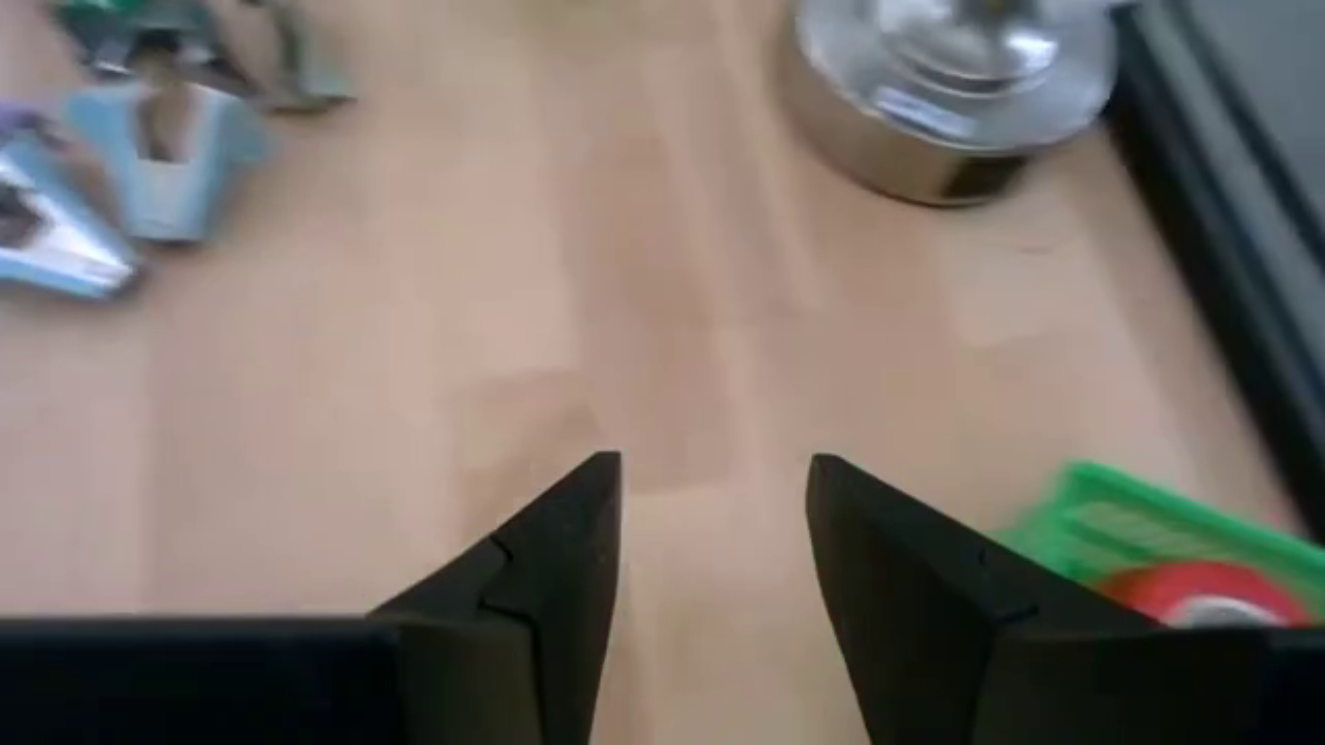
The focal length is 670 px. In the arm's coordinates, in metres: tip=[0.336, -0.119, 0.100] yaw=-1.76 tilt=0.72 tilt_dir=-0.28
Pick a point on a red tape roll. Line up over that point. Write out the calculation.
Red tape roll: at (1193, 592)
Going straight down, the gripper lands at: (665, 555)
Offset right in the image ≈ 0.133 m
Offset up in the image ≈ -0.013 m
Image right, in the arm's axes = (cos(yaw), sin(yaw)) = (cos(-1.76), sin(-1.76)) = (-0.188, -0.982)
Image up, in the arm's axes = (-sin(yaw), cos(yaw)) = (0.982, -0.188)
Move = offset right · image right + offset up · image up = 0.133 · (-0.188, -0.982) + (-0.013) · (0.982, -0.188) = (-0.038, -0.128) m
Goal = tip + move = (0.336, -0.119) + (-0.038, -0.128) = (0.298, -0.247) m
Distance to move = √((-0.038)² + (-0.128)²) = 0.134 m
Lined up to begin with (within 0.02 m)? 0.134 ≥ 0.02, so no
